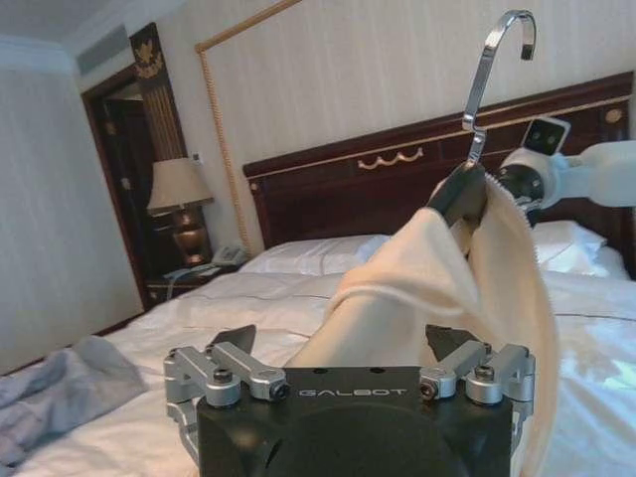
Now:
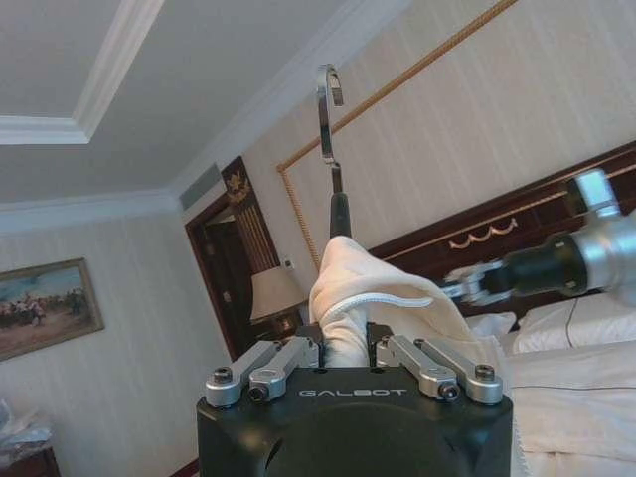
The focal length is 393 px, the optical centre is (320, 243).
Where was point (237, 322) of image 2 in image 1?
[135, 212]
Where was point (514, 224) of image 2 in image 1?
[420, 153]
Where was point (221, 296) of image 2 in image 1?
[119, 182]
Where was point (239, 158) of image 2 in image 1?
[153, 25]
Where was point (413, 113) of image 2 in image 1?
[350, 16]
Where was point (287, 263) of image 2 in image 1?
[195, 157]
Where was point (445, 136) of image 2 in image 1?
[376, 49]
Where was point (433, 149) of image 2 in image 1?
[362, 61]
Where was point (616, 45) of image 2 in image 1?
out of view
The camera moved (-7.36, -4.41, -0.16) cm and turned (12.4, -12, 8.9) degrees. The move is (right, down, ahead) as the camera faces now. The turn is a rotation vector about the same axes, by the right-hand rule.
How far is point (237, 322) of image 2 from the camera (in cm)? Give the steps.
Match in image 1: (135, 212)
Lens distortion: small
Without the rotation = (135, 212) rotated by (-12.4, 12, -8.9) degrees = (230, 318)
Disparity in x = 230 - 237 = -7 px, too small to triangulate
Estimated depth ~ 377.4 cm
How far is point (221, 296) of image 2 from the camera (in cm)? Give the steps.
Match in image 1: (119, 182)
Lens distortion: small
Without the rotation = (119, 182) rotated by (-12.4, 12, -8.9) degrees = (214, 292)
Disparity in x = 214 - 221 = -7 px, too small to triangulate
Estimated depth ~ 376.7 cm
